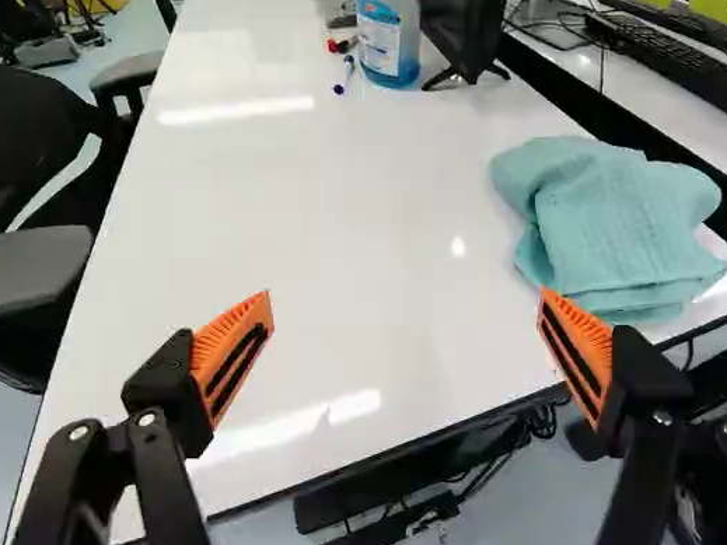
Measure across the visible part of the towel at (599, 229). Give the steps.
True span ≈ 16.5 cm
Opposite edges: (519, 237), (706, 219)
Apparent span = √((706 − 519)² + (237 − 219)²) = 188 px
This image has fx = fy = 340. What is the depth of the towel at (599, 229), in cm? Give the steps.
Distance from the camera = focal length × true span ÷ apparent span = 340 × 16.5 ÷ 188 = 29.8 cm
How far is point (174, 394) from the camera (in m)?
0.11
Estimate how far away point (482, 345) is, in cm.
25.9
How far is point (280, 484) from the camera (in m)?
0.20
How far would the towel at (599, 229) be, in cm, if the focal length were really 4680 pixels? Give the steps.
Distance from the camera = focal length × true span ÷ apparent span = 4680 × 16.5 ÷ 188 = 410.7 cm
